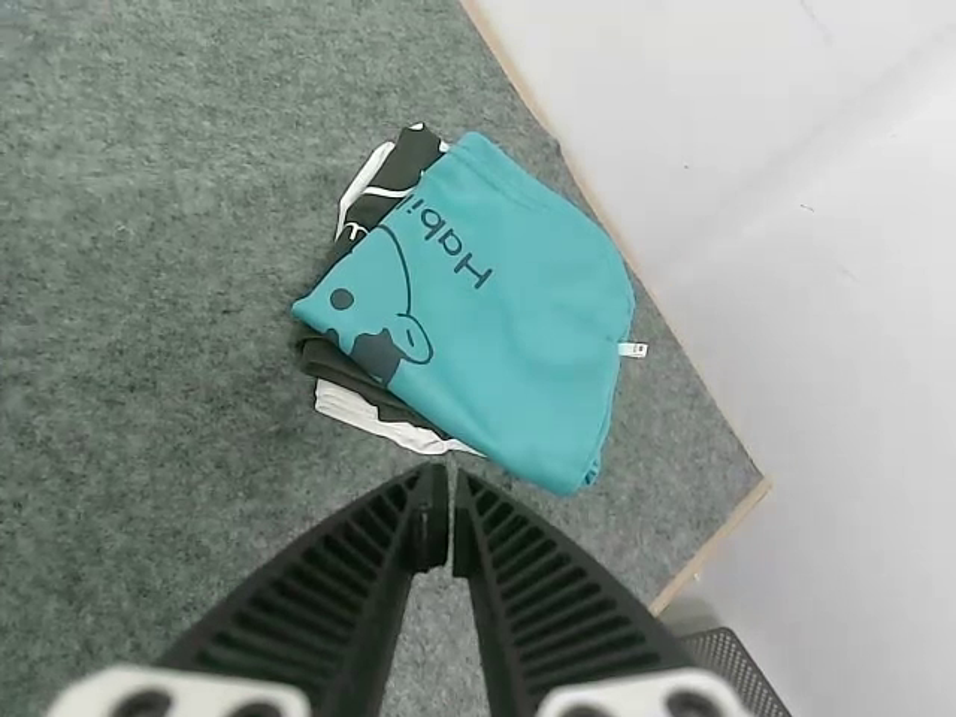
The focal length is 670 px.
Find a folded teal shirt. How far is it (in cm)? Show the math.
Pixel: (478, 320)
Opposite edges: (384, 221), (612, 400)
Span in pixels = √((612 - 384)² + (400 - 221)²) = 290 px
Actual span ≈ 13.9 cm
Depth = focal length × actual span / span in pixels = 670 × 13.9 / 290 = 32.1 cm
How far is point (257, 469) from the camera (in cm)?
28.4
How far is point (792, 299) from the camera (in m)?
0.472
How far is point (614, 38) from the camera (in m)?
0.477
